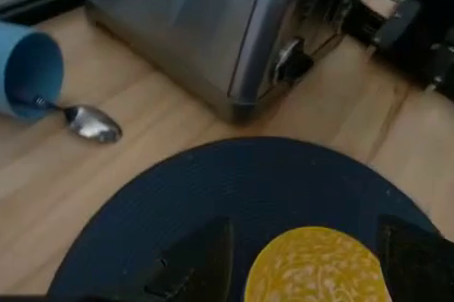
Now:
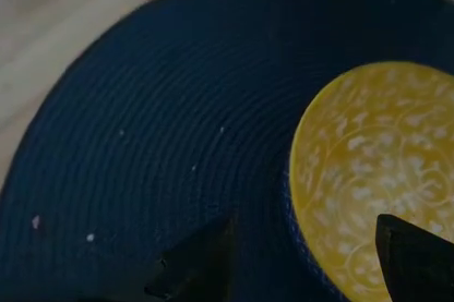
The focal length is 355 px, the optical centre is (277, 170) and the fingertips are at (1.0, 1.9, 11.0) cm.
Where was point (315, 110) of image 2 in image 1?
[260, 260]
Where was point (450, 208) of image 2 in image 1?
out of view
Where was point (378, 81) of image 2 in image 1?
[299, 236]
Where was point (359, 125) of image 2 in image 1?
[290, 261]
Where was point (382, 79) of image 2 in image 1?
[302, 235]
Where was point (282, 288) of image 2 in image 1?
out of view
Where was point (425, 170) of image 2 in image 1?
[336, 290]
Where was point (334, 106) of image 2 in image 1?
[273, 252]
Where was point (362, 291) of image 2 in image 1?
out of view
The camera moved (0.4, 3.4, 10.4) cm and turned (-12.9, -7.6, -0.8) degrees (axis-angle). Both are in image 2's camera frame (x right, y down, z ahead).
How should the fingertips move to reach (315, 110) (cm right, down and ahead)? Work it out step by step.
Same point in image 1: (260, 260)
Lens distortion: small
Corrected for the turn = (260, 260) rotated by (12.9, 7.6, 0.8) degrees = (306, 178)
Shift in y = 178 - 110 = 68 px
Pixels from centre = 178 - 170 = 8 px
Depth = (focal length * move down - pixels from centre * move ahead) / shift = (355 * 3.4 - 8 * 10.4) / 68 = (1207 - 83.2) / 68 = 1123.8 / 68 = 16.5 cm
Right of the camera = (x - centre x) * depth / focal length = (315 - 277) * 16.5 / 355 = 1.8 cm
Down from the camera = (y - centre y) * depth / focal length = (110 - 170) * 16.5 / 355 = -2.8 cm
Offset = (right, down, depth) - fingertips = (1.8, -2.8, 16.5) - (1.0, 1.9, 11.0) = (0.8, -4.7, 5.5) cm
Would the fingertips close on that exact spot? no
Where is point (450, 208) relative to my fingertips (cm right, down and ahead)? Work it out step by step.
Same point in image 1: out of view, so can't triangulate
Estimated depth: about 16.9 cm
Right of the camera = (x - centre x) * depth / focal length = (450 - 277) * 16.9 / 355 = 8.2 cm
Down from the camera = (y - centre y) * depth / focal length = (208 - 170) * 16.9 / 355 = 1.8 cm
Offset = (right, down, depth) - fingertips = (8.2, 1.8, 16.9) - (1.0, 1.9, 11.0) = (7.2, -0.1, 5.9) cm
Would the fingertips close on that exact spot? no
